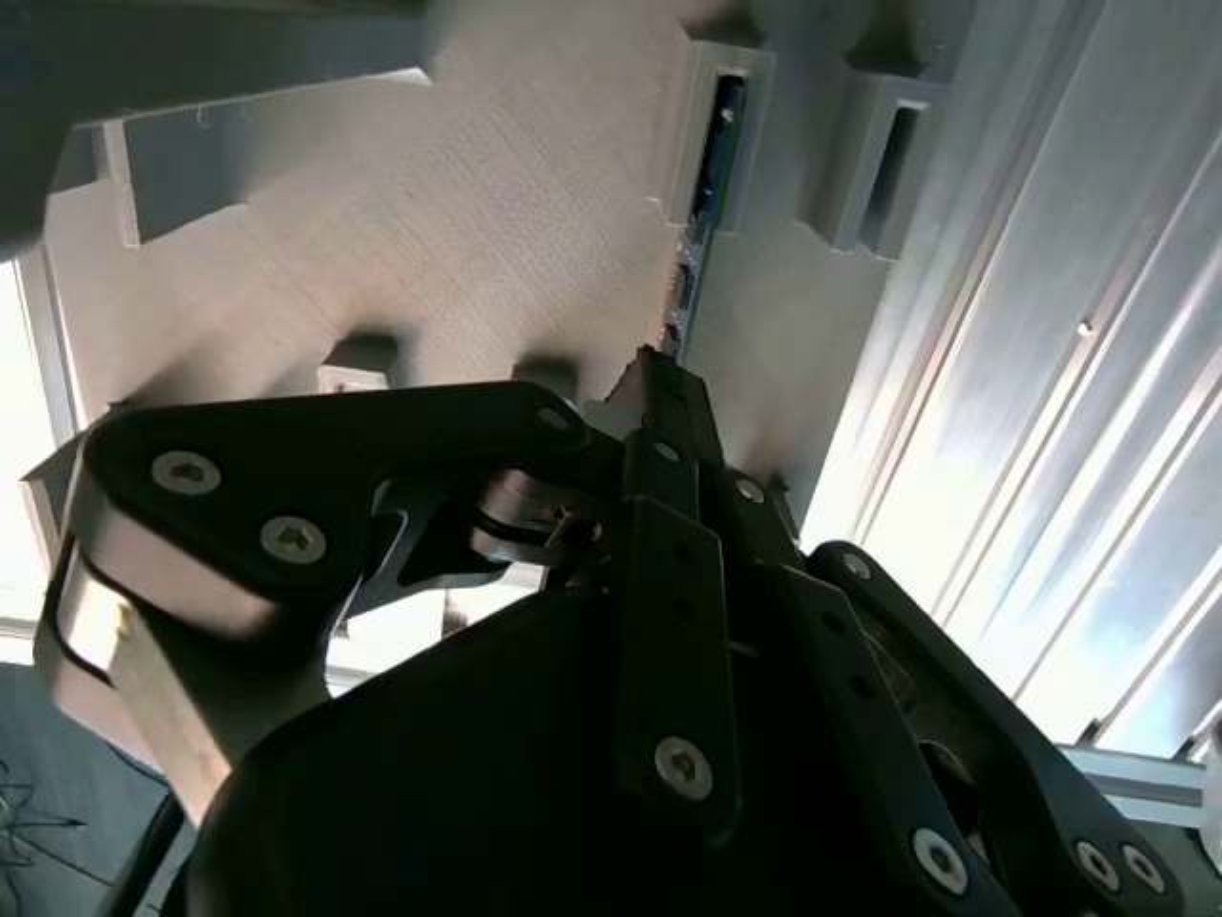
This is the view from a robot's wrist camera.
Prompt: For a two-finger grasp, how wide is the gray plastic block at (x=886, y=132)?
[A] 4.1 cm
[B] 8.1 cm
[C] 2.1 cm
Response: C

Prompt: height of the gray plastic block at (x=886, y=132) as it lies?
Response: 2.7 cm

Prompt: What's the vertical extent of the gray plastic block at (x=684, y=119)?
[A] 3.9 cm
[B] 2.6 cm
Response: B

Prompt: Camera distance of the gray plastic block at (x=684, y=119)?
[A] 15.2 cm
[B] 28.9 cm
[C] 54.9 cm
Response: A

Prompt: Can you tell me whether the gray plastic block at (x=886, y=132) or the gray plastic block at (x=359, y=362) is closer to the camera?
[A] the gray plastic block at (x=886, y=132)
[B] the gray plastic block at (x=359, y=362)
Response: A

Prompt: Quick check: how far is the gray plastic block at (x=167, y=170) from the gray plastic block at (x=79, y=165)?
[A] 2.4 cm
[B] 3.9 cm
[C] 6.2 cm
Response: B

